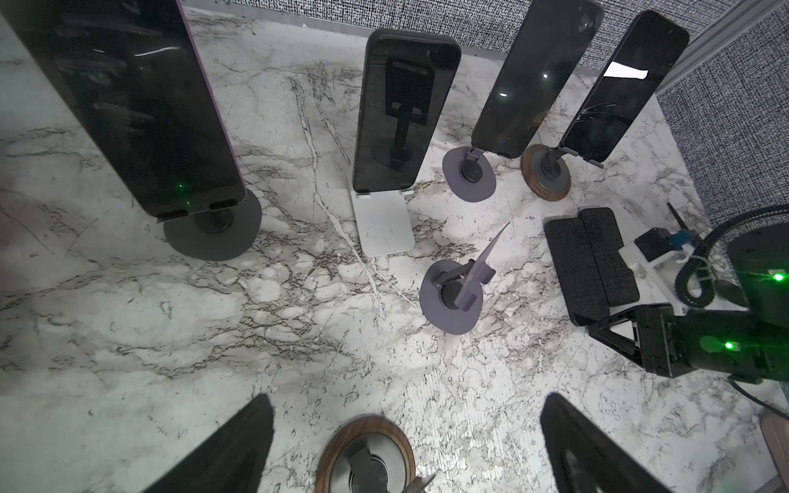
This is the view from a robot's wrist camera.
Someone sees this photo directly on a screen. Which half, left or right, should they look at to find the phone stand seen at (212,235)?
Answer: left
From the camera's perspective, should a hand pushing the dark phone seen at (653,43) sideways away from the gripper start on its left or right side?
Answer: left
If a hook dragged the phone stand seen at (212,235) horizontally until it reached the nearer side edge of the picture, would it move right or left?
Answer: left
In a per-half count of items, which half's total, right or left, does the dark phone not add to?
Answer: left
